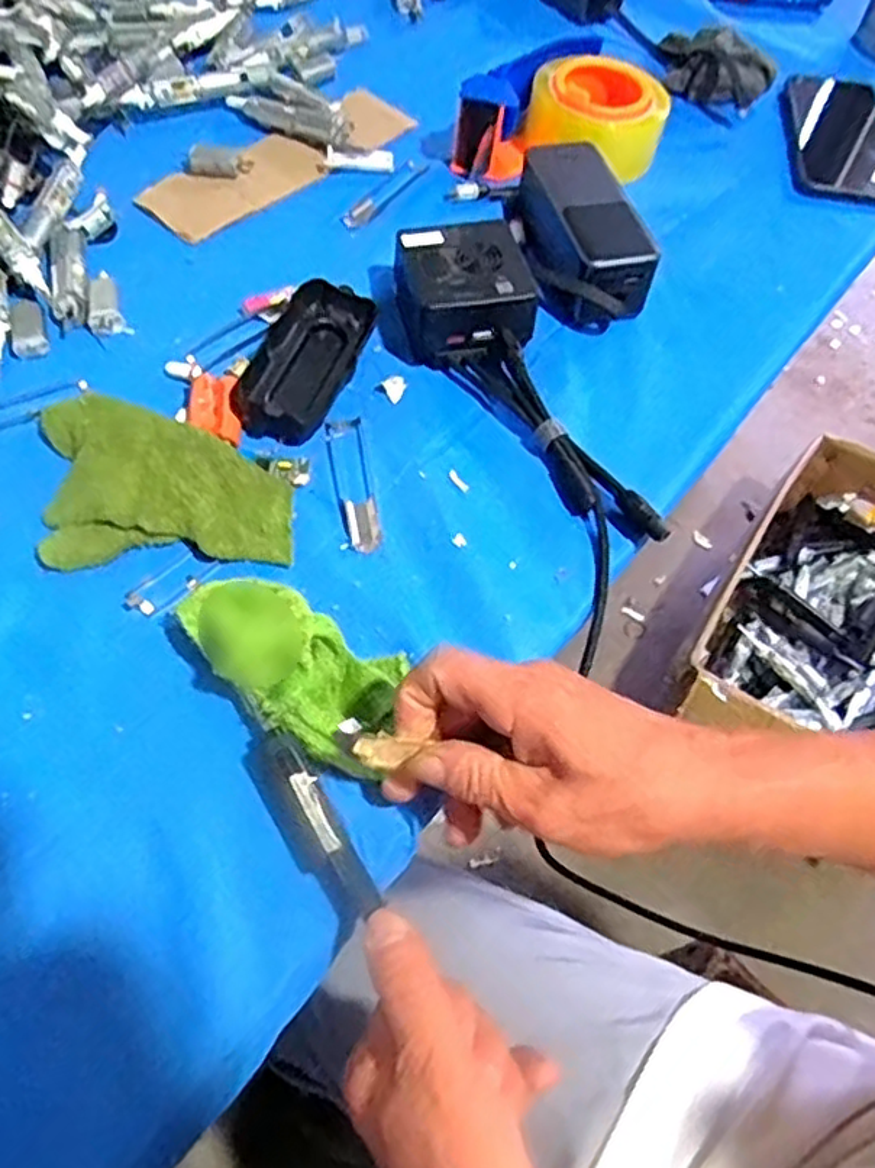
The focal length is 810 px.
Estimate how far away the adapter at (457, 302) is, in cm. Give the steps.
Endpoints: (447, 224), (447, 367)
True size ≈ 9.0 cm
Size in pixels = 367 - 224 = 143 px
Depth = focal length × true size / size in pixels = 810 × 9.0 / 143 = 51.0 cm
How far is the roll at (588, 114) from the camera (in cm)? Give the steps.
Endpoints: (531, 91), (661, 136)
True size ≈ 10.6 cm
Size in pixels = √((661 - 531)² + (136 - 91)²) = 138 px
Depth = focal length × true size / size in pixels = 810 × 10.6 / 138 = 62.2 cm
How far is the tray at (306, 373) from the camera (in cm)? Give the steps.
Endpoints: (347, 287), (259, 438)
True size ≈ 10.6 cm
Size in pixels = √((347 - 259)² + (438 - 287)²) = 175 px
Depth = focal length × true size / size in pixels = 810 × 10.6 / 175 = 49.1 cm
